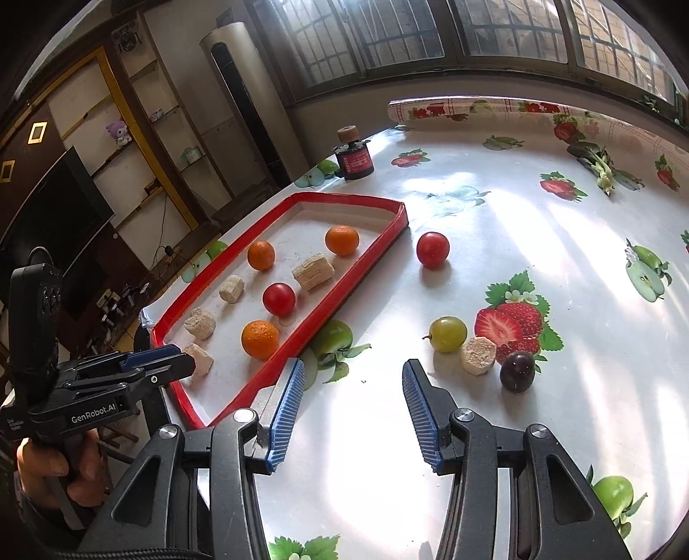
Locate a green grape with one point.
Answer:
[448,334]

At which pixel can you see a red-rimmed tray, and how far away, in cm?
(358, 267), 23.7 cm

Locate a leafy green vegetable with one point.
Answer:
(601, 166)

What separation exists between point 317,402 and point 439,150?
475 millimetres

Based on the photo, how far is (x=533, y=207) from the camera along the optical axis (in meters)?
0.252

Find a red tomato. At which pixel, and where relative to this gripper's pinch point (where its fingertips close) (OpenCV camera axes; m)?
[279, 298], offset (-0.069, -0.035, 0.114)

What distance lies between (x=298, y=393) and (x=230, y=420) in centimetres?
3.5

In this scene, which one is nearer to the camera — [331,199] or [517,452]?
[517,452]

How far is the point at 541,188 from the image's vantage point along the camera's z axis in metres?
0.273

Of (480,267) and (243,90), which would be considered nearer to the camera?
(480,267)

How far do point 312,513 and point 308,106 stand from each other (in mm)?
2201

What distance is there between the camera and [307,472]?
0.154m

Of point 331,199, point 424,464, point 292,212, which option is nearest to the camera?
point 424,464

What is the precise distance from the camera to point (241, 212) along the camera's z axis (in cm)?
146.5

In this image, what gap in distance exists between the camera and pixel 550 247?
210 mm

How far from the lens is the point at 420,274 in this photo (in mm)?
242

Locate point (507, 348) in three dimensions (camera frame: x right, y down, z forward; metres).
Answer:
(0.114, 0.038, 0.169)

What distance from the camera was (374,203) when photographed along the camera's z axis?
308 millimetres

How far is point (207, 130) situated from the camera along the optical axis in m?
1.485

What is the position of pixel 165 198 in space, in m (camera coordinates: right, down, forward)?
(-1.439, -0.761, 1.580)

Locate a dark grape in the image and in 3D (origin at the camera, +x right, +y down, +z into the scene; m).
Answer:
[517,371], at (0.103, 0.047, 0.137)

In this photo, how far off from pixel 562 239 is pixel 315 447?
0.303m

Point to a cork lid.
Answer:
[348,133]
